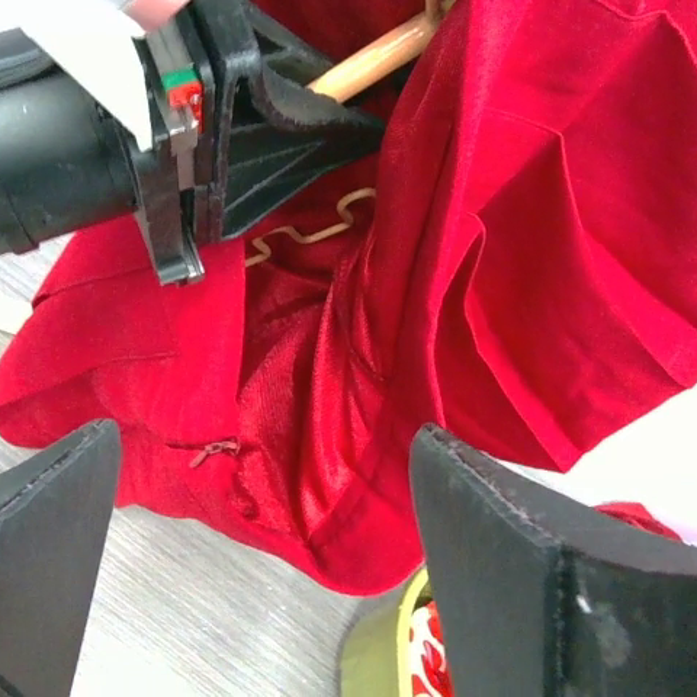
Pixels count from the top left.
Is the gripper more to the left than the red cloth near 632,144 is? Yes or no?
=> yes
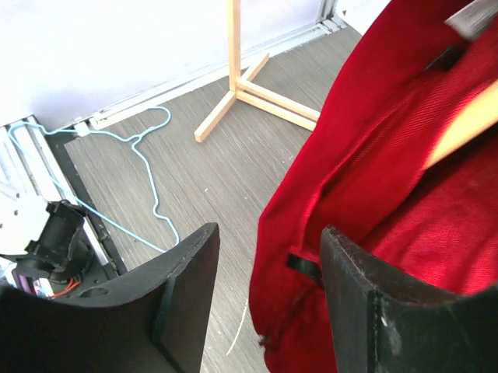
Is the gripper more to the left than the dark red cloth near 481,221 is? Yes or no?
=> yes
